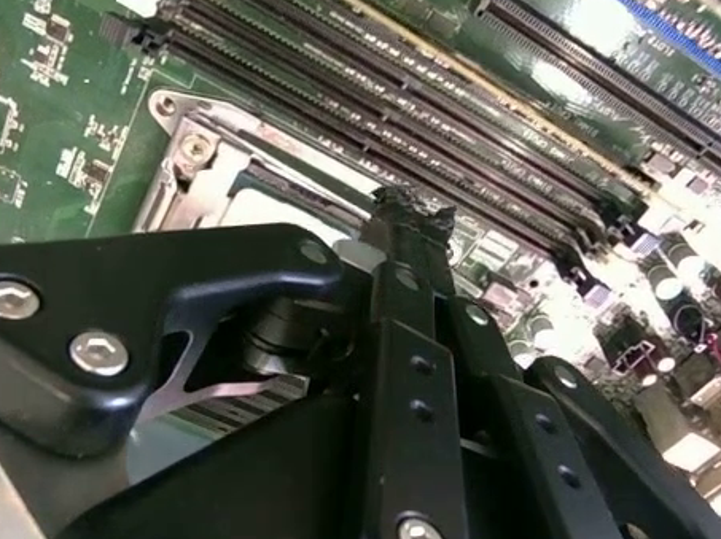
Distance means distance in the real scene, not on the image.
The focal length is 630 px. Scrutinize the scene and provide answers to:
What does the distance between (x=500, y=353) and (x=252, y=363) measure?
4.4 centimetres

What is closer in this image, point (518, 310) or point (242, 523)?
point (242, 523)

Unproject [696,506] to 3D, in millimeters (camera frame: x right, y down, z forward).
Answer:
(51, 36, 94)

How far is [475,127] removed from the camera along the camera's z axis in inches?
6.92

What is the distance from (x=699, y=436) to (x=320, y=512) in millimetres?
182

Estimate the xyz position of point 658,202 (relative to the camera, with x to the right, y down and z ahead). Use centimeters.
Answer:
(7.6, -1.7, 16.1)

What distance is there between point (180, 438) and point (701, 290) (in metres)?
0.19

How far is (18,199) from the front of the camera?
0.19 metres

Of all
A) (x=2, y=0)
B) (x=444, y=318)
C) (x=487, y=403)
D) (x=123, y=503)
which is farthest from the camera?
(x=2, y=0)

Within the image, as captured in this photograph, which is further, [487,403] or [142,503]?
[487,403]

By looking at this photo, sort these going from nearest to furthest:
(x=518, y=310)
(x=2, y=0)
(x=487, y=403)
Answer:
1. (x=487, y=403)
2. (x=2, y=0)
3. (x=518, y=310)

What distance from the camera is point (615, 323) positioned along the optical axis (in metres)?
0.21

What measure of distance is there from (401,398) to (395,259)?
0.05m

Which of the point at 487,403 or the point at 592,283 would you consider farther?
the point at 592,283

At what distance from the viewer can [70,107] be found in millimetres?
176

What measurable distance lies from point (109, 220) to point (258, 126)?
0.193ft

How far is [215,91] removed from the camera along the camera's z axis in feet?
0.57

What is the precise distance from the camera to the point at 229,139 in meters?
0.18

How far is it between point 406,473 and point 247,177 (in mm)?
128

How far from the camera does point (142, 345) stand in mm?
75

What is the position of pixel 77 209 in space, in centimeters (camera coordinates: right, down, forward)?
(-8.7, -1.9, 19.4)

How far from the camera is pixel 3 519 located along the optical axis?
0.07m

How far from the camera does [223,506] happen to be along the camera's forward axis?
0.210 feet
